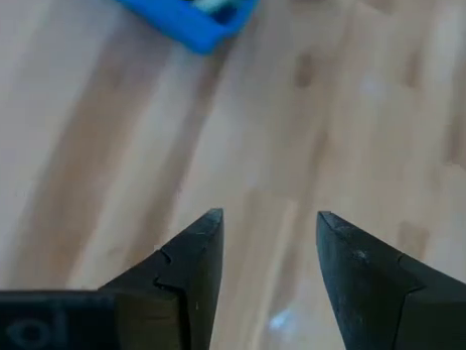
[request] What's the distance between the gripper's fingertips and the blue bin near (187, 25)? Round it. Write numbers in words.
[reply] Sixteen centimetres.
